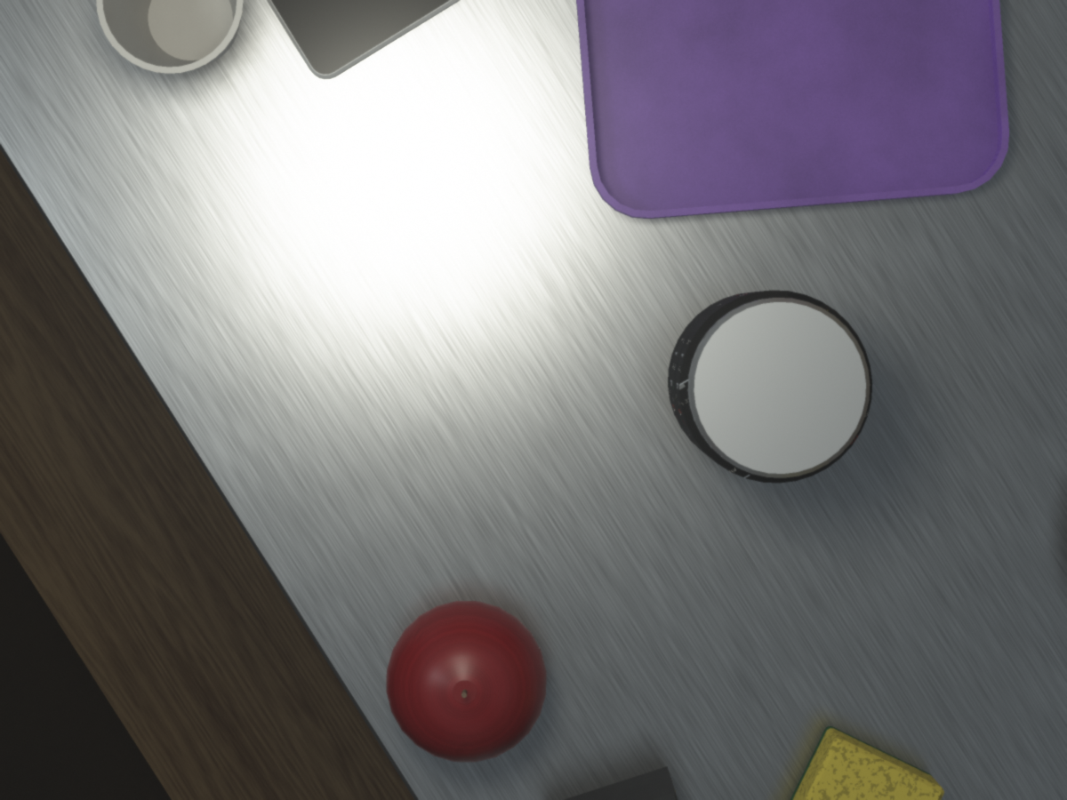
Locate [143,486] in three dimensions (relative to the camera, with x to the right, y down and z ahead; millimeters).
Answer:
(-327, 73, 2193)

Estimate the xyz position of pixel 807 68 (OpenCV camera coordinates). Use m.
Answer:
(0.137, -0.166, 1.306)

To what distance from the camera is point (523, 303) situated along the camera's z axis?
131.3cm

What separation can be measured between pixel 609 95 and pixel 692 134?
4.6 centimetres

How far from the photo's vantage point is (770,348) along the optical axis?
1185mm

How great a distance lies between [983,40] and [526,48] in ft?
0.749

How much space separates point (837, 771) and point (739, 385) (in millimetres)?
218

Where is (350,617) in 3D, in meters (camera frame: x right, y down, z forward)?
(-0.092, 0.110, 1.318)

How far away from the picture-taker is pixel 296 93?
130.9cm

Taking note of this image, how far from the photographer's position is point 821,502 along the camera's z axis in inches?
51.83

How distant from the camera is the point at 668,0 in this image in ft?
4.281

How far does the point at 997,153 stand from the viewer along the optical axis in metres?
1.302

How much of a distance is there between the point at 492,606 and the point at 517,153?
0.746ft

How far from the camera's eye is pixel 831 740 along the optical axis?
4.224 ft

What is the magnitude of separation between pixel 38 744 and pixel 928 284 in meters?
0.884

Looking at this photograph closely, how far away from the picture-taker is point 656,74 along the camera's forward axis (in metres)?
1.306

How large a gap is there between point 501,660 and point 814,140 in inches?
11.95

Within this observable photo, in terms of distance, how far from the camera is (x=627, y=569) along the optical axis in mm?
1317
